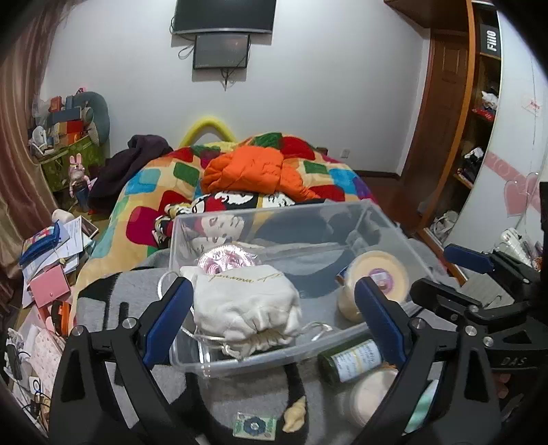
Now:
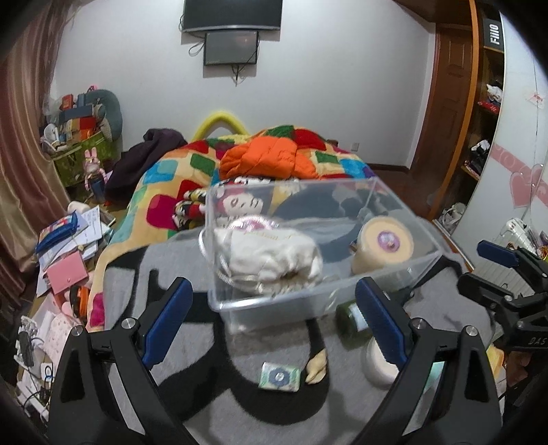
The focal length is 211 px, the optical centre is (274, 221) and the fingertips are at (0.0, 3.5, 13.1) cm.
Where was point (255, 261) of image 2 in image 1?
[220, 320]
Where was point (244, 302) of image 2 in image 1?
[208, 365]
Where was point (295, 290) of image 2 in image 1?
[267, 349]
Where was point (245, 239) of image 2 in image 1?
[211, 287]
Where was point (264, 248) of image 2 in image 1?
[231, 303]
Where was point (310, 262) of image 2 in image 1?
[285, 318]
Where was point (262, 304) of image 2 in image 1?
[229, 365]
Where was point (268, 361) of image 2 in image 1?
[243, 410]
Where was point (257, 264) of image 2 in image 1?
[222, 323]
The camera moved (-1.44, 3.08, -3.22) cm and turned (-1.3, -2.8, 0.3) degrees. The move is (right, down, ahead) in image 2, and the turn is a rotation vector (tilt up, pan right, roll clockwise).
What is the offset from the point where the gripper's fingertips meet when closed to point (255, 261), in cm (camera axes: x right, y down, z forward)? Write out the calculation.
Same point in image 1: (220, 320)
Lens distortion: too large to triangulate
Estimated depth ≈ 15.8 cm
Right of the camera = (x − centre x) × depth ÷ focal length = (255 − 274) × 15.8 ÷ 211 = -1.4 cm
Down from the camera = (y − centre y) × depth ÷ focal length = (261 − 221) × 15.8 ÷ 211 = 3.0 cm
From the fingertips = (right, down, depth) − fingertips = (-1.4, 3.0, 15.8) − (0.0, 3.5, 13.1) = (-1.4, -0.5, 2.7) cm
Between the fingers? no
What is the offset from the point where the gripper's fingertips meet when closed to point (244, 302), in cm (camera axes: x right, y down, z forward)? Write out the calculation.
Same point in image 1: (208, 365)
Lens distortion: too large to triangulate
Estimated depth ≈ 14.2 cm
Right of the camera ≈ -2.1 cm
Down from the camera ≈ 5.9 cm
From the fingertips = (right, down, depth) − fingertips = (-2.1, 5.9, 14.2) − (0.0, 3.5, 13.1) = (-2.1, 2.4, 1.1) cm
Between the fingers? no
